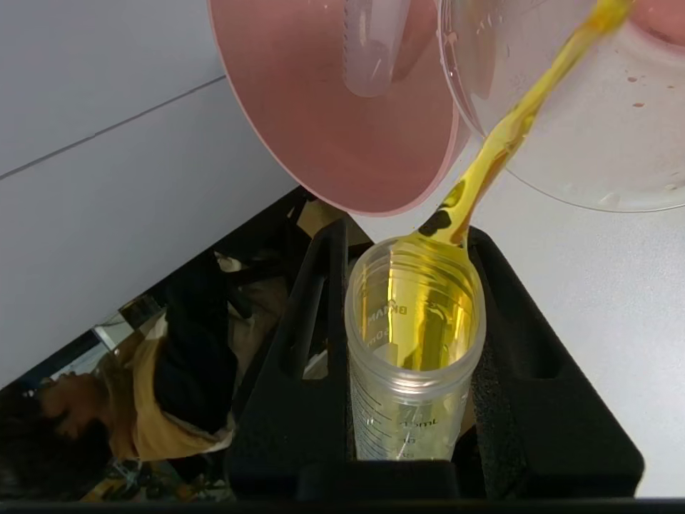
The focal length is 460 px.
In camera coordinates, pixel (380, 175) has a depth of 0.250 m.
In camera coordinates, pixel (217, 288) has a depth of 0.975 m.
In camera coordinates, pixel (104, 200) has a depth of 0.442 m.
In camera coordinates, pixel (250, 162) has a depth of 0.636 m.
